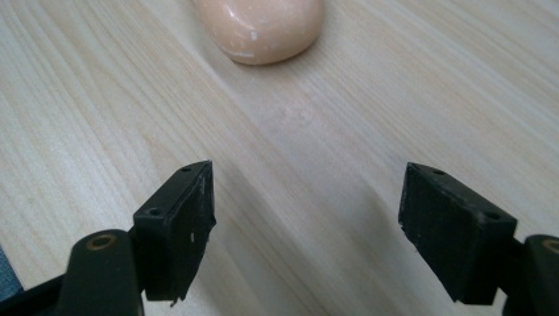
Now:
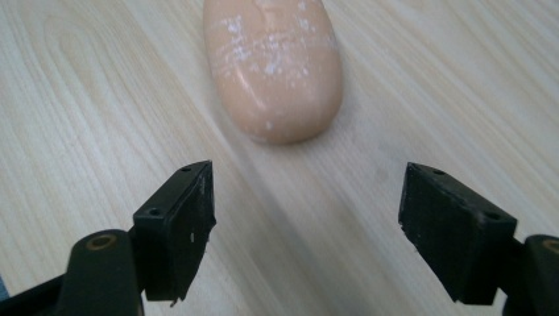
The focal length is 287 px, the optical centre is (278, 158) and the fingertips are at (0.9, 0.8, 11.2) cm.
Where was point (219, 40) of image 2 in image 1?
out of view
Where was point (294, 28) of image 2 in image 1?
out of view
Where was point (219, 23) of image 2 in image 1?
out of view
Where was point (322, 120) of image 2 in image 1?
[307, 27]
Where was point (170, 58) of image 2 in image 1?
[152, 5]
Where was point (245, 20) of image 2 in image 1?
out of view
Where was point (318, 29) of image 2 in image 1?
out of view
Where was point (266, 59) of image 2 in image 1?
out of view
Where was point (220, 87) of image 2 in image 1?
[202, 9]
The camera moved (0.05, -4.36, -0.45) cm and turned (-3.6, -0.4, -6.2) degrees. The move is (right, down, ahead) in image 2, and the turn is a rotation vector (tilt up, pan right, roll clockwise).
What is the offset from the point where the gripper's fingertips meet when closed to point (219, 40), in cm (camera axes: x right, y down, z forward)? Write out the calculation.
In image 1: out of view, so can't triangulate
Estimated depth ≈ 11.9 cm
Right of the camera = (x - centre x) × depth / focal length = (219 - 278) × 11.9 / 287 = -2.4 cm
Down from the camera = (y - centre y) × depth / focal length = (40 - 158) × 11.9 / 287 = -4.9 cm
From the fingertips = (right, down, depth) - fingertips = (-2.4, -4.9, 11.9) - (0.9, 0.8, 11.2) = (-3.3, -5.7, 0.7) cm
Between the fingers? no
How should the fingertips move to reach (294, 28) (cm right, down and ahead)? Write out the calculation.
In image 1: out of view, so can't triangulate
Estimated depth ≈ 11.8 cm
Right of the camera = (x - centre x) × depth / focal length = (294 - 278) × 11.8 / 287 = 0.7 cm
Down from the camera = (y - centre y) × depth / focal length = (28 - 158) × 11.8 / 287 = -5.3 cm
From the fingertips = (right, down, depth) - fingertips = (0.7, -5.3, 11.8) - (0.9, 0.8, 11.2) = (-0.2, -6.1, 0.6) cm
Between the fingers? no
